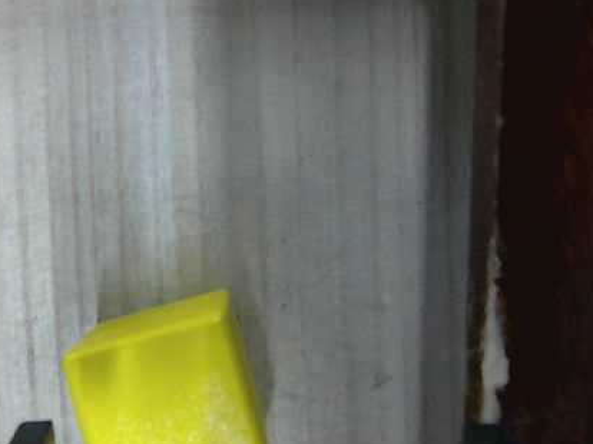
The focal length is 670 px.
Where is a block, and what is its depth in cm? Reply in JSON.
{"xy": [162, 387], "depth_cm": 18.9}
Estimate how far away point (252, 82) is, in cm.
23.1
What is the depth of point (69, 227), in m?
0.236
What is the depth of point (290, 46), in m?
0.230
